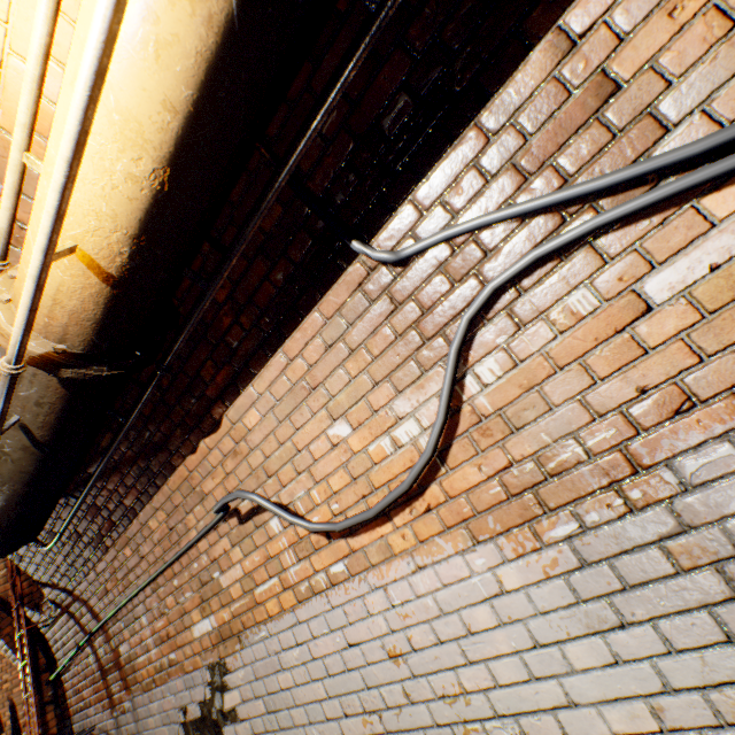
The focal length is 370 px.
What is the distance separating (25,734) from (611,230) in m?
13.9

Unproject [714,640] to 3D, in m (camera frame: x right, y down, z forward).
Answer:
(0.96, 0.75, 1.01)

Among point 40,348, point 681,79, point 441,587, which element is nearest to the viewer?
point 681,79

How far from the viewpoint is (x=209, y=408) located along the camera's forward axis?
220 cm

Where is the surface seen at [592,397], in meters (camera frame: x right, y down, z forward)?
(0.71, 0.10, 1.17)

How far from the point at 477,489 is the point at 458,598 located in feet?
1.51

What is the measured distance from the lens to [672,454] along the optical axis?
1.06m

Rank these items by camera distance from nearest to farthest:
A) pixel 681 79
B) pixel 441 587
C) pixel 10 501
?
pixel 681 79 < pixel 441 587 < pixel 10 501

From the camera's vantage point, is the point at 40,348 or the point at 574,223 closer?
the point at 574,223

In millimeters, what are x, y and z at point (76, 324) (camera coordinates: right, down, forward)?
(-1035, -153, 1307)

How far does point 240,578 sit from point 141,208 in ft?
7.23

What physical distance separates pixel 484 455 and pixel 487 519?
243 millimetres

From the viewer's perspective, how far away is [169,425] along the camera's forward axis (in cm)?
239

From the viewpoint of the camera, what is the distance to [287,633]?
2.09 meters

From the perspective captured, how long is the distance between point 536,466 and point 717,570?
503 mm

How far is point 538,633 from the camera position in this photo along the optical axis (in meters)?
1.29

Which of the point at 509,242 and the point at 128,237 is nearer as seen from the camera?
the point at 128,237

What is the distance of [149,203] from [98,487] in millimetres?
2858

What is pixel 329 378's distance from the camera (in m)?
1.76

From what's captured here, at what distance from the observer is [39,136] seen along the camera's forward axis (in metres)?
1.54

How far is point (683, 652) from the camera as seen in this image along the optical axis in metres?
1.05

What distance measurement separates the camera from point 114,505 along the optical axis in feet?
9.88

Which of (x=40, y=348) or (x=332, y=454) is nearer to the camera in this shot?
(x=40, y=348)
